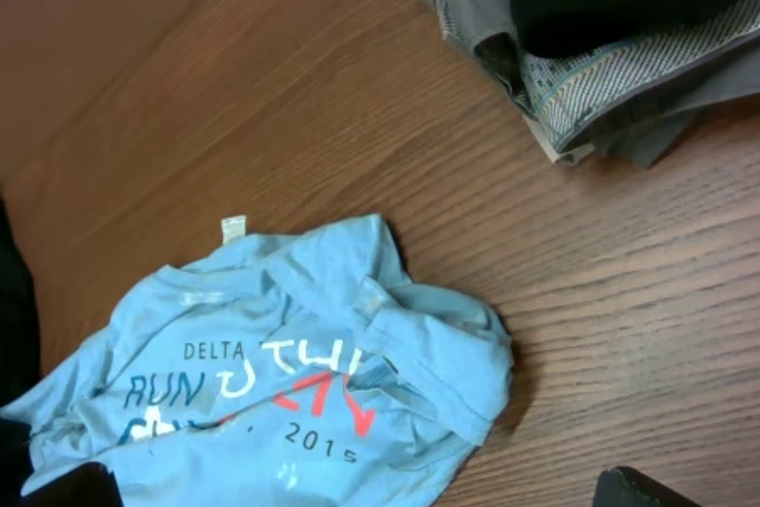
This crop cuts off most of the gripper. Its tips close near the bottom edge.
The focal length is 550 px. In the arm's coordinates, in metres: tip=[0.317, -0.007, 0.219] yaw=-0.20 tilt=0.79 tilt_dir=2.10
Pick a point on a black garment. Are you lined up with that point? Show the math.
Black garment: pixel (568, 22)
Spot straight below the gripper: (603, 408)
Error right in the picture ~ 0.015 m (measured in the arm's xy plane; from this camera angle, the point appears left of the landing spot)
Error up in the picture ~ 0.150 m
Picture right, in the arm's axes = (cos(yaw), sin(yaw)) = (cos(-0.20), sin(-0.20)) = (0.980, -0.199)
Picture up, in the arm's axes = (-sin(yaw), cos(yaw)) = (0.199, 0.980)
Move = error right * picture right + error up * picture up = 0.015 * (0.980, -0.199) + 0.150 * (0.199, 0.980) = (0.045, 0.144) m
New position = tip + move = (0.317, -0.007) + (0.045, 0.144) = (0.362, 0.137) m
Length of the move = sqrt(0.045**2 + 0.144**2) = 0.151 m
Lined up (within 0.02 m)? 0.151 >= 0.02, so no
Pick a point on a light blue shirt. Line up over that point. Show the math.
Light blue shirt: pixel (279, 396)
Spot straight below the gripper: (603, 408)
Error right in the picture ~ -0.221 m
Error up in the picture ~ -0.001 m
Picture right, in the arm's axes = (cos(yaw), sin(yaw)) = (cos(-0.20), sin(-0.20)) = (0.980, -0.199)
Picture up, in the arm's axes = (-sin(yaw), cos(yaw)) = (0.199, 0.980)
Move = error right * picture right + error up * picture up = -0.221 * (0.980, -0.199) + (-0.001) * (0.199, 0.980) = (-0.217, 0.043) m
New position = tip + move = (0.317, -0.007) + (-0.217, 0.043) = (0.100, 0.036) m
Length of the move = sqrt((-0.217)**2 + 0.043**2) = 0.221 m
Lined up before the move (within 0.02 m)? 0.221 >= 0.02, so no
